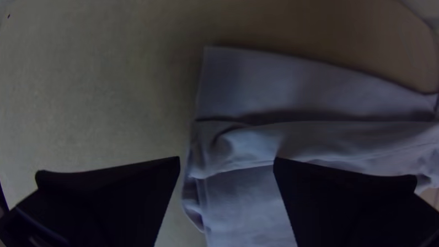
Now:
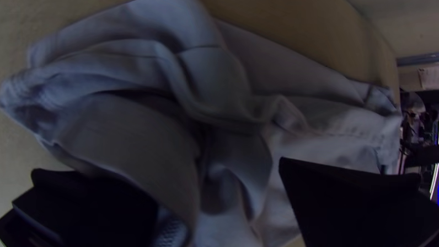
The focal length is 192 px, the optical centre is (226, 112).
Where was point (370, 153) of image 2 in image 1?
[437, 154]
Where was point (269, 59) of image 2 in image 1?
[388, 97]
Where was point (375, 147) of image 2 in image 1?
out of view
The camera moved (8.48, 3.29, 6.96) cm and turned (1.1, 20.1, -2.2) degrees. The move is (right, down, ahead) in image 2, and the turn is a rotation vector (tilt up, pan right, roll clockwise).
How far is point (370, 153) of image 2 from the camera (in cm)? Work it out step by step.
Match in image 1: (437, 154)
Lens distortion: too large to triangulate
Depth by eye ≈ 22.0 cm
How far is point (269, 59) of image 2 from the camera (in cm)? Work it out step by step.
Match in image 1: (388, 97)
Lens distortion: too large to triangulate
Depth by eye ≈ 14.3 cm
